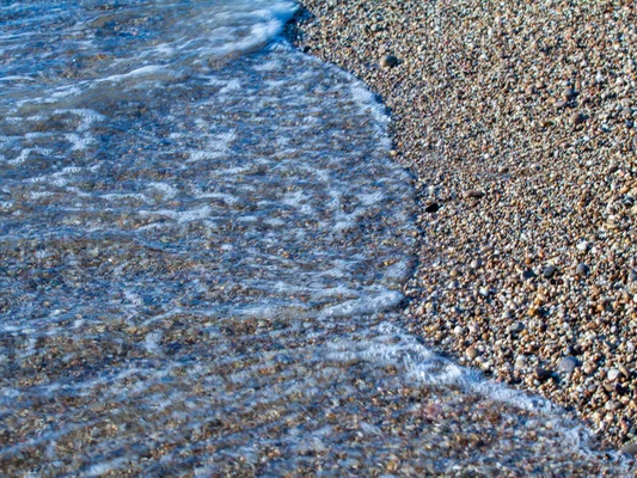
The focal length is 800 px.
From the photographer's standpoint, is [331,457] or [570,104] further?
[570,104]

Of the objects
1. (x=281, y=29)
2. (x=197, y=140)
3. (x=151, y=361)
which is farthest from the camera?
(x=281, y=29)

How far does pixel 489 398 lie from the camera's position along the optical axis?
12.5ft

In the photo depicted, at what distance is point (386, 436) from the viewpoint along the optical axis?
364 cm

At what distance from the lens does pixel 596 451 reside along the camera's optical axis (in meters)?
3.46

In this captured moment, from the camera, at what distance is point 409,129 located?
19.4 ft

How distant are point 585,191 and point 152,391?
2.71 metres

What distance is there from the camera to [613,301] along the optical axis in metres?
4.01

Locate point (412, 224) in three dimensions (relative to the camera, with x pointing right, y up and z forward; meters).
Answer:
(0.60, 0.09, 5.07)

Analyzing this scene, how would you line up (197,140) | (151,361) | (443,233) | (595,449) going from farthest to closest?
(197,140)
(443,233)
(151,361)
(595,449)

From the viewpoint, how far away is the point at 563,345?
392 cm

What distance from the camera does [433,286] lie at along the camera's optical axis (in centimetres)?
454

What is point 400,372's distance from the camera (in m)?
4.03

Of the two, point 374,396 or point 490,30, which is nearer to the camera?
point 374,396

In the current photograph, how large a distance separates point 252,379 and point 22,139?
11.1 ft

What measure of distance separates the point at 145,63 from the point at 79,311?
3.43m

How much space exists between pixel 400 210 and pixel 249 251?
1025 mm

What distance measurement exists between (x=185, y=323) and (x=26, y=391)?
2.89ft

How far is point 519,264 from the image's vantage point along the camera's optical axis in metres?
4.45

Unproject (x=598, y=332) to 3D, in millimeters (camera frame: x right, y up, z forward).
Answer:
(1371, -460, 3911)

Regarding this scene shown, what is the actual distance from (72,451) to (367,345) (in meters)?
1.54

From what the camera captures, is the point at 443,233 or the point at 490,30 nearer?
the point at 443,233

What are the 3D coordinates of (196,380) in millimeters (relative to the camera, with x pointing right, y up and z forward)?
(-612, -711, 4031)
